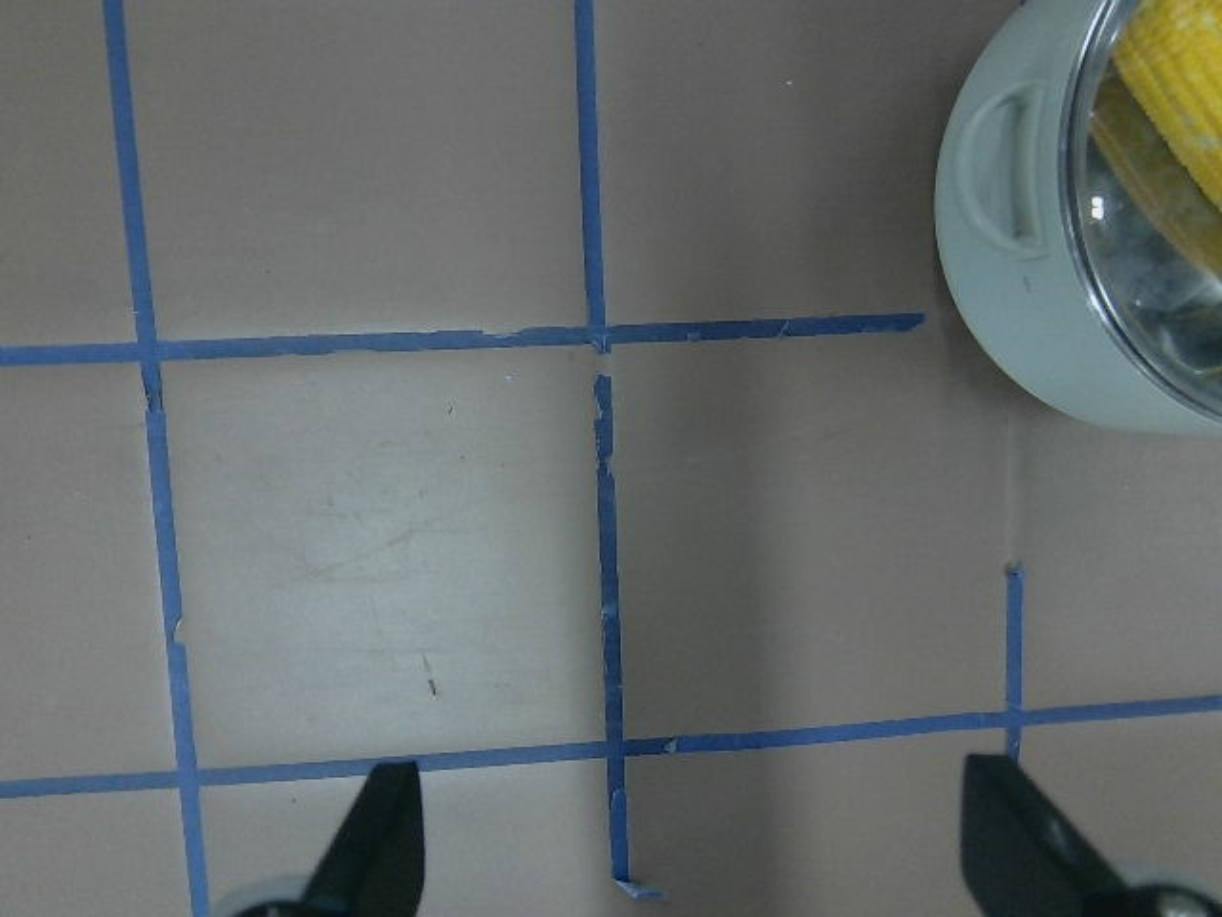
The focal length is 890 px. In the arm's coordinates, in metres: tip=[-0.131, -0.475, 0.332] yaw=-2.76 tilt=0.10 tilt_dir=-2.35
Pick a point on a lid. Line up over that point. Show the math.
Lid: at (1142, 148)
Going straight down, the gripper lands at: (589, 521)
Offset right in the picture ~ 0.286 m
Offset up in the picture ~ 0.190 m
Picture right, in the arm's axes = (cos(yaw), sin(yaw)) = (cos(-2.76), sin(-2.76)) = (-0.928, -0.372)
Picture up, in the arm's axes = (-sin(yaw), cos(yaw)) = (0.372, -0.928)
Move = offset right * picture right + offset up * picture up = 0.286 * (-0.928, -0.372) + 0.190 * (0.372, -0.928) = (-0.195, -0.283) m
New position = tip + move = (-0.131, -0.475) + (-0.195, -0.283) = (-0.326, -0.758) m
Distance to move = sqrt((-0.195)**2 + (-0.283)**2) = 0.344 m
Lined up before moving (within 0.02 m)? 0.344 >= 0.02, so no
